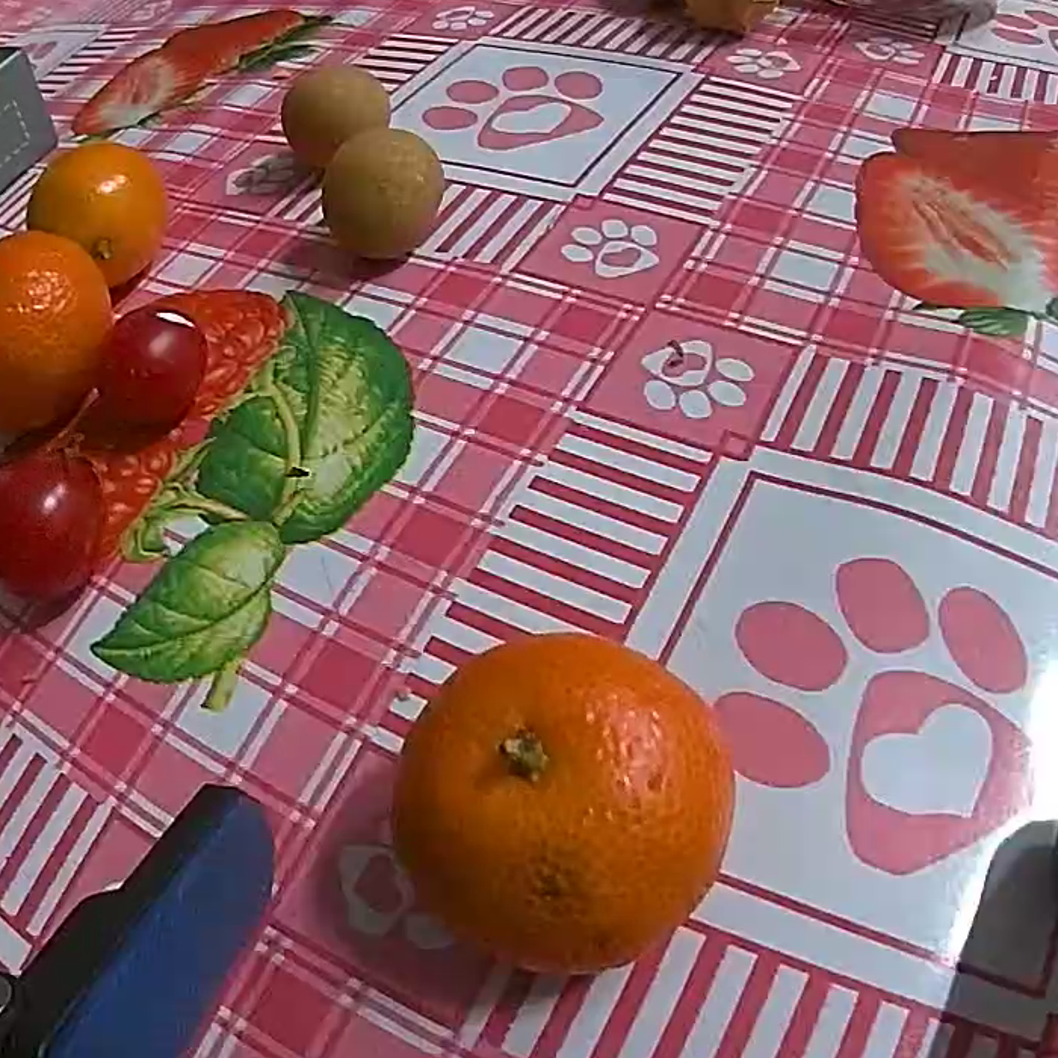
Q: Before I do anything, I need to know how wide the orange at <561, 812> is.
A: 1.4 inches
